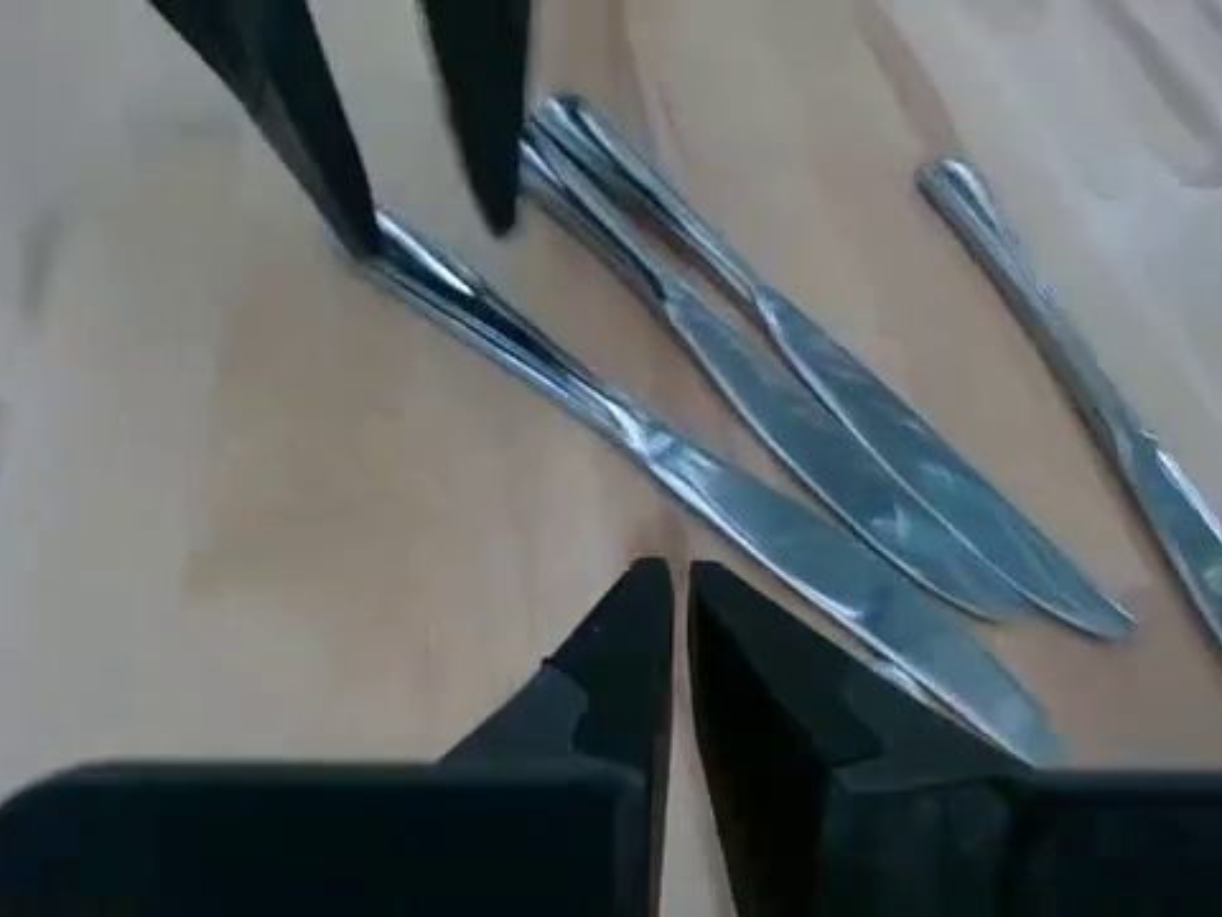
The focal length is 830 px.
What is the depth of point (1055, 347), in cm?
23.2
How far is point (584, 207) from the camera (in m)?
0.24
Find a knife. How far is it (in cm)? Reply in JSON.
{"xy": [917, 457], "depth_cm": 20.7}
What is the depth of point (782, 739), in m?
0.07
